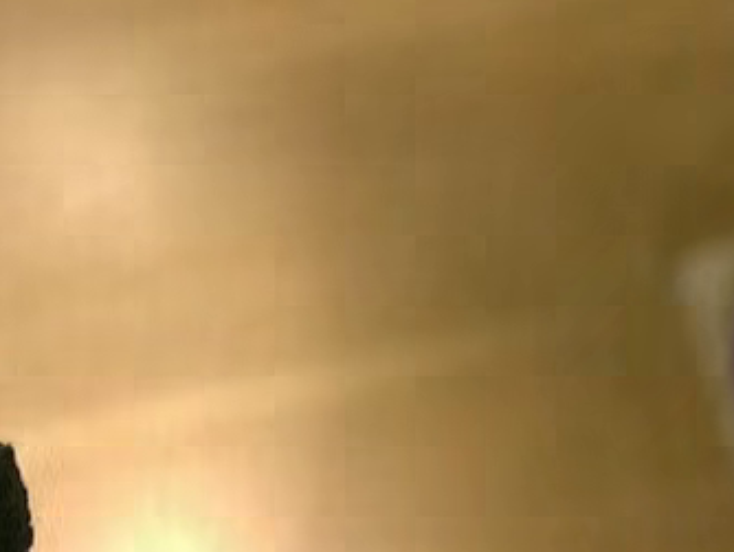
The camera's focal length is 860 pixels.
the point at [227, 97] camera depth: 10.3 in.
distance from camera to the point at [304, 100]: 10.2 in.
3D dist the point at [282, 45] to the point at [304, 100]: 0.7 in.
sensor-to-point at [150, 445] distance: 9.9 in.
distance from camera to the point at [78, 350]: 10.1 in.
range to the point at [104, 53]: 10.3 in.
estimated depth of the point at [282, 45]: 10.3 in.
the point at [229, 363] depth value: 10.0 in.
